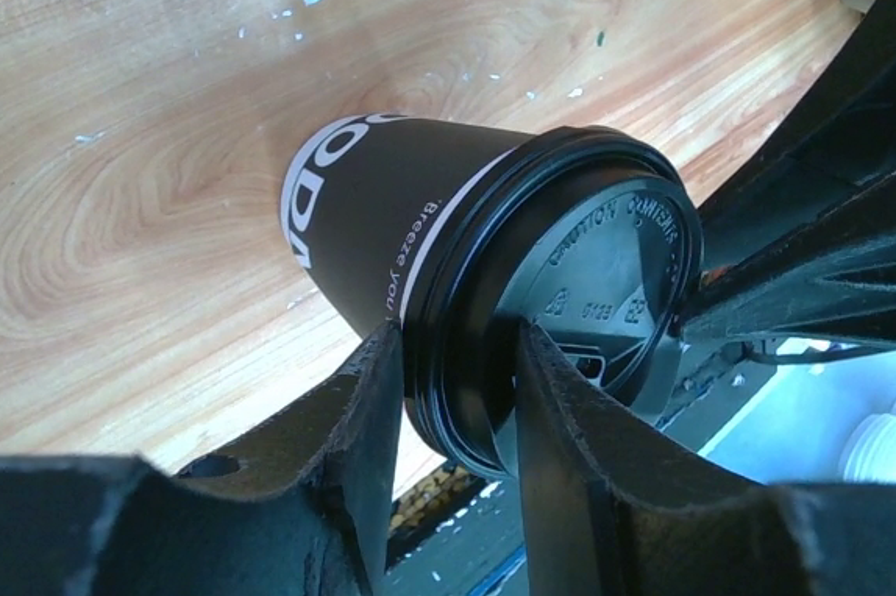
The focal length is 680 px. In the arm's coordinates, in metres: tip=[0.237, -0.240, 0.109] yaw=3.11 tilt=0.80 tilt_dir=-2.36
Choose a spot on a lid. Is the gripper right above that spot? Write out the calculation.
Lid: pixel (586, 281)
Going straight down, the gripper lands at: (458, 333)
Gap right in the picture ≈ 0.025 m
Gap up in the picture ≈ 0.012 m
Picture right, in the arm's axes = (cos(yaw), sin(yaw)) = (cos(3.11), sin(3.11)) = (-1.000, 0.032)
Picture up, in the arm's axes = (-sin(yaw), cos(yaw)) = (-0.032, -1.000)
Move = gap right * picture right + gap up * picture up = 0.025 * (-1.000, 0.032) + 0.012 * (-0.032, -1.000) = (-0.025, -0.011) m
Goal = tip + move = (0.237, -0.240) + (-0.025, -0.011) = (0.212, -0.251) m
Distance to move = sqrt((-0.025)^2 + (-0.011)^2) = 0.027 m
Lined up (within 0.02 m)? 0.027 >= 0.02, so no
